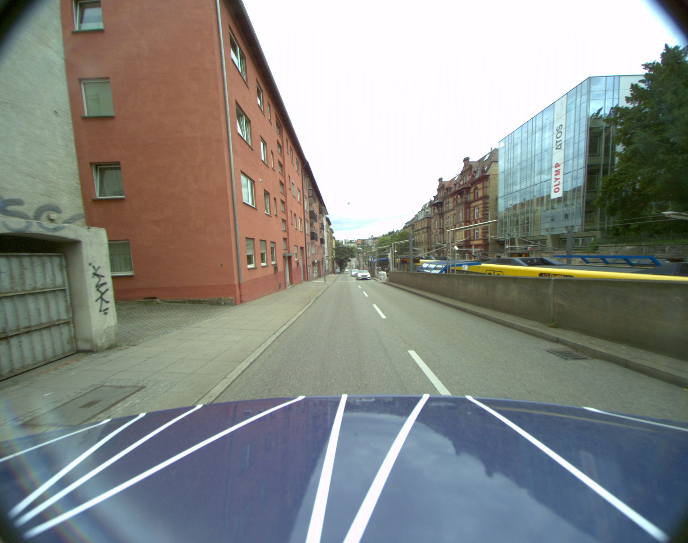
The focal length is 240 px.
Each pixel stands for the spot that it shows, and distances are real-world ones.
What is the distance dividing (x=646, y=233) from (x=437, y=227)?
41418 millimetres

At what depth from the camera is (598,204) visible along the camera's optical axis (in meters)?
21.9

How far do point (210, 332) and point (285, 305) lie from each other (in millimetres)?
4689

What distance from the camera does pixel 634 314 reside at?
370 cm

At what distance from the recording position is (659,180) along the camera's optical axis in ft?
55.5

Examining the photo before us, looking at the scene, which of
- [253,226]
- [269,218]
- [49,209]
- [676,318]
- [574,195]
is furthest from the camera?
[574,195]

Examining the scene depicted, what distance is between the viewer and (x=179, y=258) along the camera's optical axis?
364 inches

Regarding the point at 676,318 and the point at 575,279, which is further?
the point at 575,279

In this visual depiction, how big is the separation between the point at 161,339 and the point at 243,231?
5904 millimetres

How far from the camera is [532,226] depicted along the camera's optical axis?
34.9 metres

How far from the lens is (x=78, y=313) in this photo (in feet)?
12.9

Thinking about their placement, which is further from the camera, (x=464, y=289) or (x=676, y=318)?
(x=464, y=289)

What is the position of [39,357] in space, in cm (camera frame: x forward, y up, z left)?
(361, -124, 456)

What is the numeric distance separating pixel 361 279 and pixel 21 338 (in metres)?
33.1

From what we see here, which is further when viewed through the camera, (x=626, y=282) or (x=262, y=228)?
(x=262, y=228)

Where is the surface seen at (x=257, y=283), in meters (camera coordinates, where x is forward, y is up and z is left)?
(11.88, -0.47, 4.30)

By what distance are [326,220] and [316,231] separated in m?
23.8

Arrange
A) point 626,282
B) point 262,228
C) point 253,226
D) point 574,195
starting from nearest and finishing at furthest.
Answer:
1. point 626,282
2. point 253,226
3. point 262,228
4. point 574,195

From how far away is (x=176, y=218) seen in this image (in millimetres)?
9110

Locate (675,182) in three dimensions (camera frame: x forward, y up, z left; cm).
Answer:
(1696, 646, -2320)

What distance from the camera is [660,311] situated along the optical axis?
3364 mm

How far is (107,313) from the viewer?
14.2 feet

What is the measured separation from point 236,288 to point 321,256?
34.2 meters
